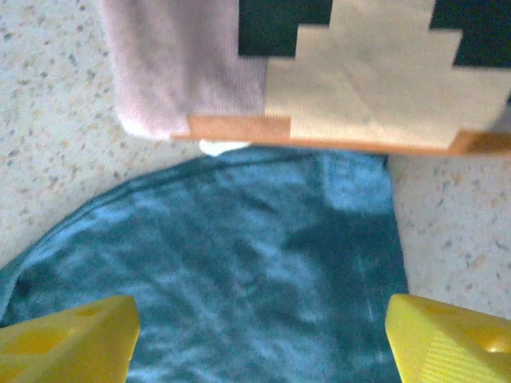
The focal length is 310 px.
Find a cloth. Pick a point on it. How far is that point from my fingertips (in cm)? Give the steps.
Where the fingertips would meet: at (261, 310), depth ≈ 9.3 cm
Cloth: at (256, 257), depth ≈ 13.6 cm
Forward = object depth - fingertip depth = 13.6 - 9.3 = 4.3 cm
Right of the fingertips ≈ -0.1 cm
Down from the fingertips ≈ -0.7 cm
Total distance = sqrt(forward^2 + right^2 + down^2) = sqrt(4.3^2 + (-0.1)^2 + (-0.7)^2) = 4.4 cm
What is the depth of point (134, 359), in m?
0.158
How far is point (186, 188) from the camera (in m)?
0.130
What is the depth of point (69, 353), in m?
0.063
